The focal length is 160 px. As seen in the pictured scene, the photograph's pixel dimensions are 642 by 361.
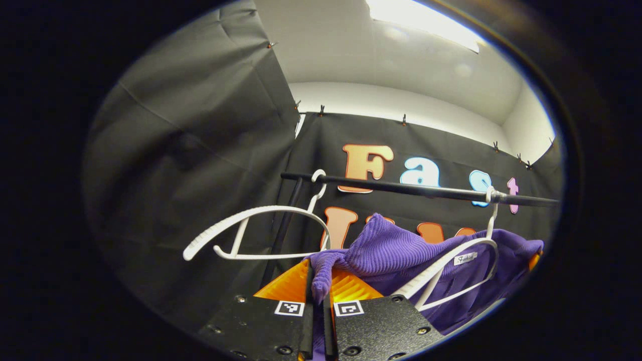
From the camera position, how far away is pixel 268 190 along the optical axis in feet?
2.463

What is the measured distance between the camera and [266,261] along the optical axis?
691 mm

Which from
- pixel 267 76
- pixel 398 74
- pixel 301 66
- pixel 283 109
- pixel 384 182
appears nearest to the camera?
pixel 384 182

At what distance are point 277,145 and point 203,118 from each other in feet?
1.548

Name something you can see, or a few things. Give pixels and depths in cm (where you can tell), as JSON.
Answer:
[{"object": "black rail", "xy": [422, 190], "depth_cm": 20.1}, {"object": "small neck label", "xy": [465, 258]}, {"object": "white hanger", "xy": [451, 273]}]

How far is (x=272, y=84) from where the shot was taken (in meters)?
0.630

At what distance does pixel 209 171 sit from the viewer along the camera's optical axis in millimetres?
434

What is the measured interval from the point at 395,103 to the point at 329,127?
114.2cm

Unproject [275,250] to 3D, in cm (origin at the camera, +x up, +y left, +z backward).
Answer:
(-14.0, 8.4, -26.4)

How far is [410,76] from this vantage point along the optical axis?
4.139 ft

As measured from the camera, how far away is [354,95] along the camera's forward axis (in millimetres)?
1621

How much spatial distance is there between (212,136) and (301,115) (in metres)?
0.801

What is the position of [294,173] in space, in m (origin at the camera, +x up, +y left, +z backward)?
(0.023, 0.054, -0.322)

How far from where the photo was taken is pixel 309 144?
937mm

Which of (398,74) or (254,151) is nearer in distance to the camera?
(254,151)

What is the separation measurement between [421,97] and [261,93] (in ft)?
6.107

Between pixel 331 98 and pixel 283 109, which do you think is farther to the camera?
pixel 331 98

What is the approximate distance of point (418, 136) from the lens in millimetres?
773
